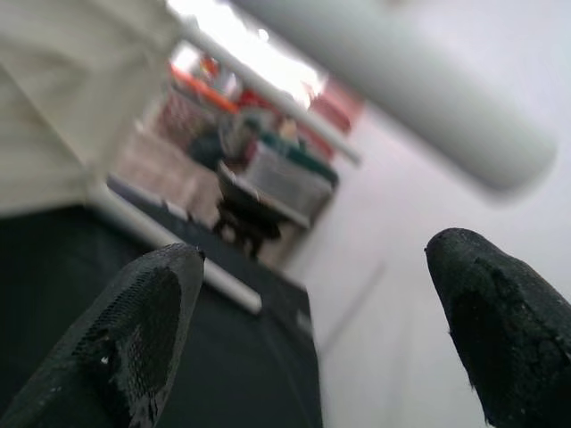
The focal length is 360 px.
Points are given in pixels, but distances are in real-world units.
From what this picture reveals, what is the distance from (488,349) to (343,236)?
74.4 cm

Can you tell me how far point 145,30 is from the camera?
19.75 inches

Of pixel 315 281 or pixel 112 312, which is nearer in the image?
pixel 112 312

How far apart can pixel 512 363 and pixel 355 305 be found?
0.545 m

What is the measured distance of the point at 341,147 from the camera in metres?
0.684

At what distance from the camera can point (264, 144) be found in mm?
1100

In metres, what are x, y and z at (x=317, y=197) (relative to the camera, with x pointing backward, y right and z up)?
(-1.131, 0.109, 0.038)

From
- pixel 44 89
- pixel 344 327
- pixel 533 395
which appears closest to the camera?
pixel 533 395

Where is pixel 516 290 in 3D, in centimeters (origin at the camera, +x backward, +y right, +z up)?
(-6.5, 4.3, -1.5)

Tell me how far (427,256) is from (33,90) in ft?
1.512

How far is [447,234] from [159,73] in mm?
550

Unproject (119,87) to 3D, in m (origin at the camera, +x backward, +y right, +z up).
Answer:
(-0.522, -0.238, 0.178)

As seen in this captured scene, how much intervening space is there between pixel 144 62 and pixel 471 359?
57.2cm

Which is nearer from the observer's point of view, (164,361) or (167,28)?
(164,361)

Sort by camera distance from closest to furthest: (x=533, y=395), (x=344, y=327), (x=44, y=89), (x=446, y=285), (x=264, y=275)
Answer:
(x=533, y=395) → (x=446, y=285) → (x=44, y=89) → (x=344, y=327) → (x=264, y=275)

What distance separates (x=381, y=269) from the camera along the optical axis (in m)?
0.573

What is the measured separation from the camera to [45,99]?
422 millimetres

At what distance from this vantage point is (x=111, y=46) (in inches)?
18.41

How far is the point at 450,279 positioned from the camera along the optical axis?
84 millimetres

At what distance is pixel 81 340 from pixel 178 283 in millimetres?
25

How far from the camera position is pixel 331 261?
2.607ft

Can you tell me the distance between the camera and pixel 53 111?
44.6cm

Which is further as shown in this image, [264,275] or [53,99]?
[264,275]
